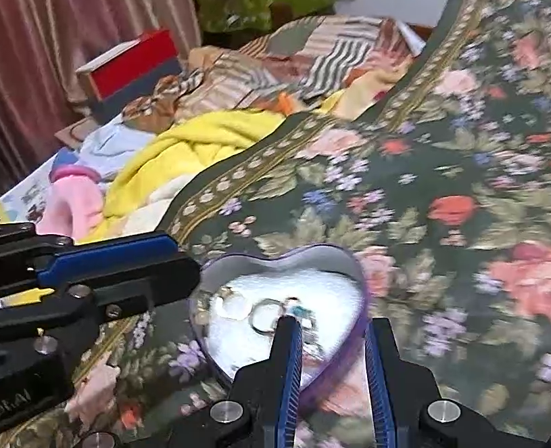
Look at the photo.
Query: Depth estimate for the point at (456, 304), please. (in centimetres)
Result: The depth is 21.2 cm.
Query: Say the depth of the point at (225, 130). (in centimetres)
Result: Estimated at 48.7 cm.
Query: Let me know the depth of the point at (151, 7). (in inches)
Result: Close to 61.0 in.
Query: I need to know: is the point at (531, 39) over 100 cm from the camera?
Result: no
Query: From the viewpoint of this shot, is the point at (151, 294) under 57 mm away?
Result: no
